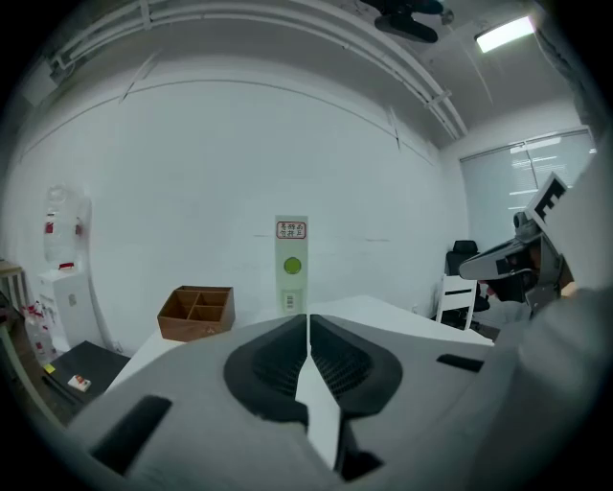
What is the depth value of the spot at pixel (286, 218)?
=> I'd estimate 24.0 centimeters.
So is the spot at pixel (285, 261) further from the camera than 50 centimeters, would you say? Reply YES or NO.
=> NO
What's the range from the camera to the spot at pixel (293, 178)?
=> Maybe 78.3 centimeters.
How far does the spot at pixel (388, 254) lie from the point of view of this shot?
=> It's about 108.0 centimeters away.
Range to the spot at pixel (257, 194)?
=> It's 71.3 centimeters away.
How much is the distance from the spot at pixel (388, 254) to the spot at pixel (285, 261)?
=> approx 109.5 centimeters
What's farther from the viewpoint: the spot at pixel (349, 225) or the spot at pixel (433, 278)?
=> It would be the spot at pixel (433, 278).
